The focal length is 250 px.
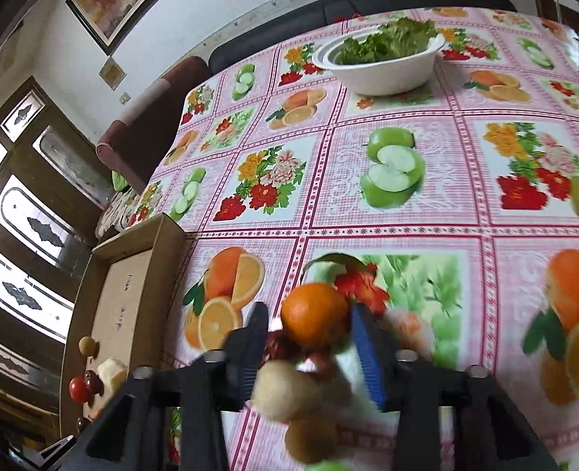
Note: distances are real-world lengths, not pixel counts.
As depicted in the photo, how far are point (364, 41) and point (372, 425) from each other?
36.9 centimetres

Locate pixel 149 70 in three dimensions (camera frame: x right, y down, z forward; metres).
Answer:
(-1.238, -1.414, 1.549)

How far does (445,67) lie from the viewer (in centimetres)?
20.9

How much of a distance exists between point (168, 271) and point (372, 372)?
20.5 centimetres

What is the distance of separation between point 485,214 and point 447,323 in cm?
7.2

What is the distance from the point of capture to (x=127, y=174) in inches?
44.92

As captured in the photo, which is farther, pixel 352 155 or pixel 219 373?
pixel 352 155

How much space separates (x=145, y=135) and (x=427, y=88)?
139.3 centimetres

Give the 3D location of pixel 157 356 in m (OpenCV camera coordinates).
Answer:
(-0.116, 0.101, 0.175)

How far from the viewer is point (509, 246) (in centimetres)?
10.0

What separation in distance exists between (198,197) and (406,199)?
9.13 inches

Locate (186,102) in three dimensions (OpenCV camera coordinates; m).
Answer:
(-0.232, -0.294, 0.463)

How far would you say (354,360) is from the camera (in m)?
0.116

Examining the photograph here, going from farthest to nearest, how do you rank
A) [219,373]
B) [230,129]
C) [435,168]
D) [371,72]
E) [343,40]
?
[230,129]
[343,40]
[371,72]
[435,168]
[219,373]

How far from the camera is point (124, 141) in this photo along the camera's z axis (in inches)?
40.49

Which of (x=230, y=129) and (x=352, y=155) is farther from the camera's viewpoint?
(x=230, y=129)

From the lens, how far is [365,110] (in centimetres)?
22.2

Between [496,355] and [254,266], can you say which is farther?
[254,266]

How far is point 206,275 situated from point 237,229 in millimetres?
49

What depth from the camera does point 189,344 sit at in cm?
17.4

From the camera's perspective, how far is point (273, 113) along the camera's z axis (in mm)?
313

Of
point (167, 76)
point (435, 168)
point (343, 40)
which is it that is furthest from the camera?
point (167, 76)

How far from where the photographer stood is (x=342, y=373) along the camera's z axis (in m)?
0.115
